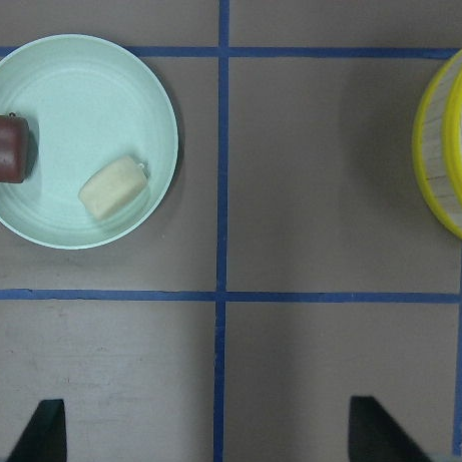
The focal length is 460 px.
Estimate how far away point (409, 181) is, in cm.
45.3
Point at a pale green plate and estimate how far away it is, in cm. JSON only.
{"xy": [95, 105], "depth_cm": 45.2}
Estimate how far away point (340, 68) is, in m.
0.449
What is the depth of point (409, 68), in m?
0.448
